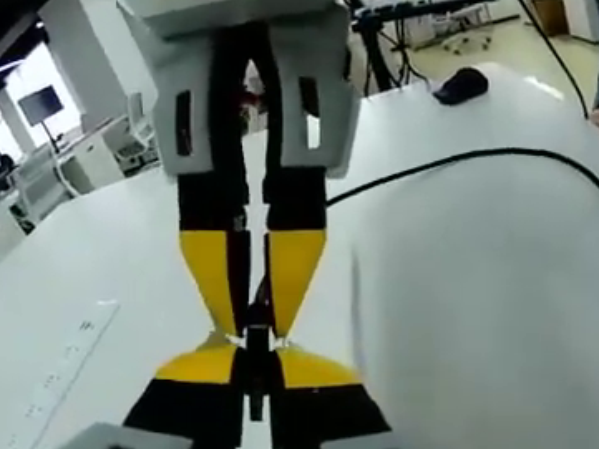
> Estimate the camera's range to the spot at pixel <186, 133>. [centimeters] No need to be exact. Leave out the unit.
13
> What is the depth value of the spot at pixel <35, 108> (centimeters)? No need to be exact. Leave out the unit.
293
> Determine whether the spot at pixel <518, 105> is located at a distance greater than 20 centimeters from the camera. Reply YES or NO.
YES
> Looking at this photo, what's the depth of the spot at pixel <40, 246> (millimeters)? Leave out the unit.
645
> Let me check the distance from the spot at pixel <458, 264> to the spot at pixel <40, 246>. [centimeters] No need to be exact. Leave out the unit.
81
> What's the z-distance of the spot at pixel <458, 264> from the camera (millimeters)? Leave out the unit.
244
